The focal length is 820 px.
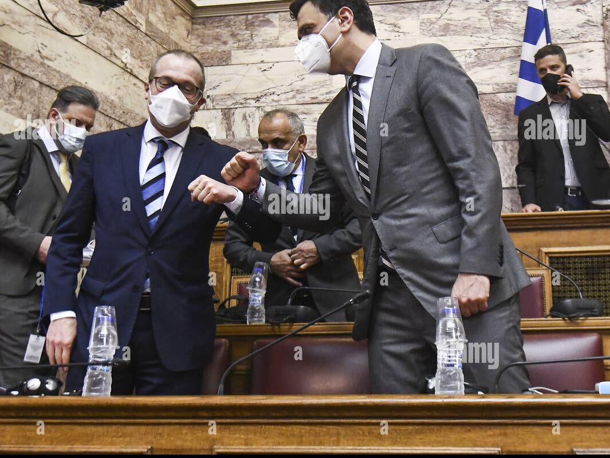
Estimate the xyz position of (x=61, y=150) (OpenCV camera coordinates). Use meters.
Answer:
(-1.03, -0.33, 3.46)

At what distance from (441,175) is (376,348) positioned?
0.47 m

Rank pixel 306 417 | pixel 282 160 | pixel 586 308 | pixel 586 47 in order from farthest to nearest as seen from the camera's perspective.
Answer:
pixel 586 47 → pixel 282 160 → pixel 586 308 → pixel 306 417

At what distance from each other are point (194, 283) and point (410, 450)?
1135mm

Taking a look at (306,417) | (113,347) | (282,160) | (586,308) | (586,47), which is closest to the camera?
(306,417)

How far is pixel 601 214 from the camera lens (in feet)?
13.4

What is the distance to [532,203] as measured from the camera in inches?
185

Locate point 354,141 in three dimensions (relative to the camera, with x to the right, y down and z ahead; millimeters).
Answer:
(133, -233, 2189)

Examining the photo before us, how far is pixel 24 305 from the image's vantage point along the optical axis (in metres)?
3.18

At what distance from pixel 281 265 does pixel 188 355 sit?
3.13 ft

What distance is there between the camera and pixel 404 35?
6.35 metres

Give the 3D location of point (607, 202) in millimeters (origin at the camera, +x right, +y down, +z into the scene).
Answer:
(1545, -137, 4188)

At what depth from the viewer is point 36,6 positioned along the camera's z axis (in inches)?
185

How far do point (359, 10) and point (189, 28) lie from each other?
466 centimetres

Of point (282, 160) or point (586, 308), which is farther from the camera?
point (282, 160)

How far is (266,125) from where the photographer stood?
3.42 m

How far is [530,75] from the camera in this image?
5914 mm

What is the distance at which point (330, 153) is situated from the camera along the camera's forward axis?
2.24 m

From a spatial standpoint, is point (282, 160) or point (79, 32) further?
point (79, 32)

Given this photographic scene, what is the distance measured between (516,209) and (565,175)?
1023mm

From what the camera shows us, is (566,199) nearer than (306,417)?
No

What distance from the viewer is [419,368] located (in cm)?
204
